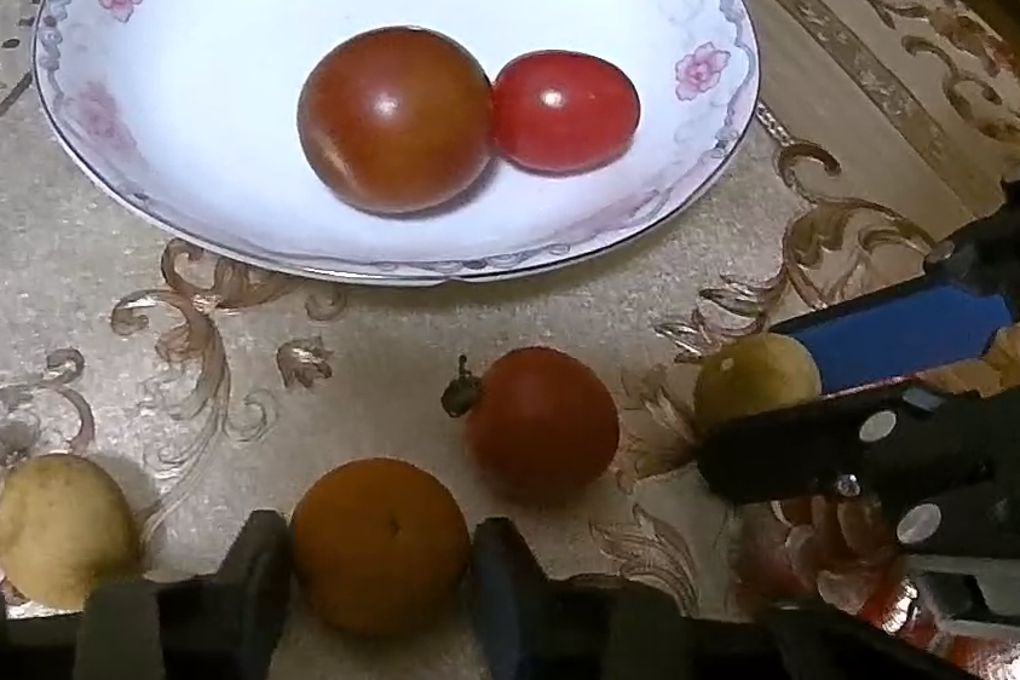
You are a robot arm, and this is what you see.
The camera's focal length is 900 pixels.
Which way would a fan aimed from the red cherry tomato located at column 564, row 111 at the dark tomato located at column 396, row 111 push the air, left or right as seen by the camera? left
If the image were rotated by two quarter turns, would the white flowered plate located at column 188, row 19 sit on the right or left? right
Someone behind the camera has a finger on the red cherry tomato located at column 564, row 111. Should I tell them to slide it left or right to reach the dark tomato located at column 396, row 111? left
